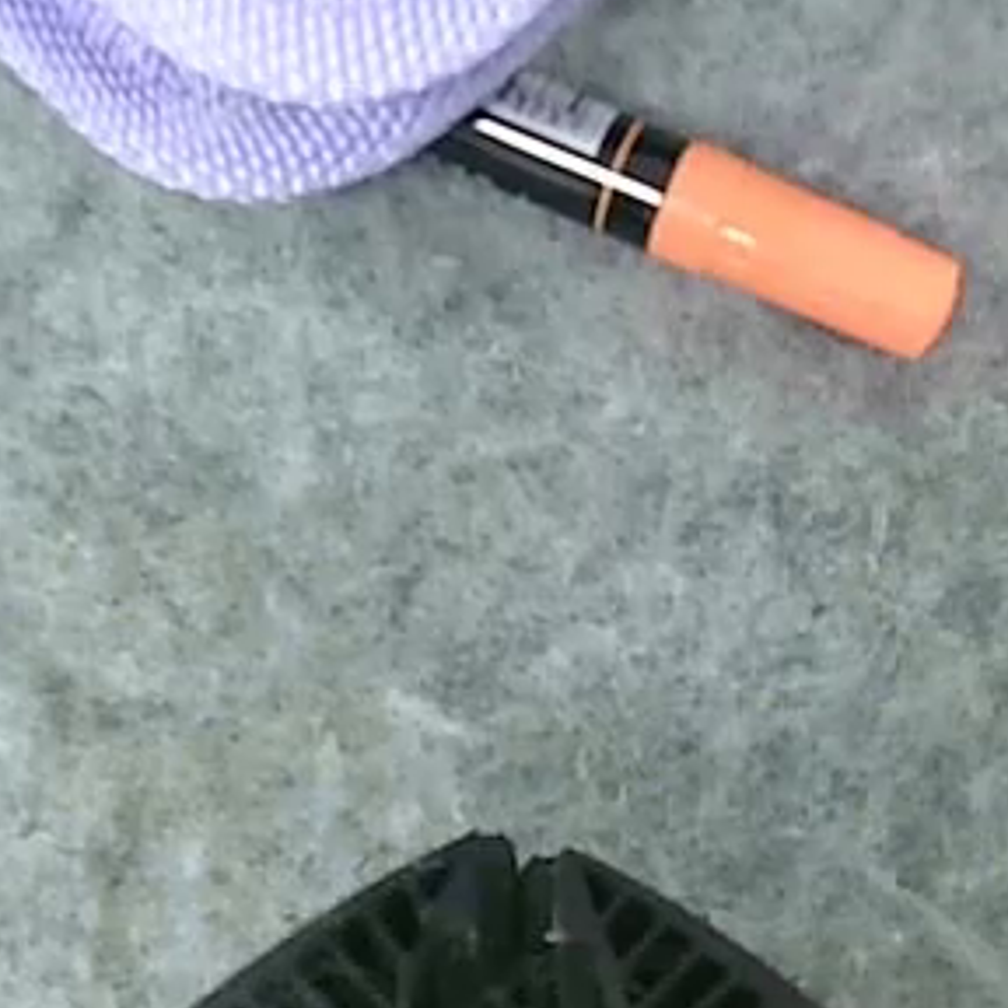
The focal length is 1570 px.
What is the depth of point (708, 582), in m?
0.149
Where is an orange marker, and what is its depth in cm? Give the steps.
Location: (698, 208)
Endpoints: (482, 110), (947, 320)
Size in pixels = √((947 - 482)² + (320 - 110)²) = 510 px
True size ≈ 4.8 cm
Depth = focal length · true size / size in pixels = 1570 · 4.8 / 510 = 14.8 cm
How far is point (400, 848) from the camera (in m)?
0.147
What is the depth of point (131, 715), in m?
0.148
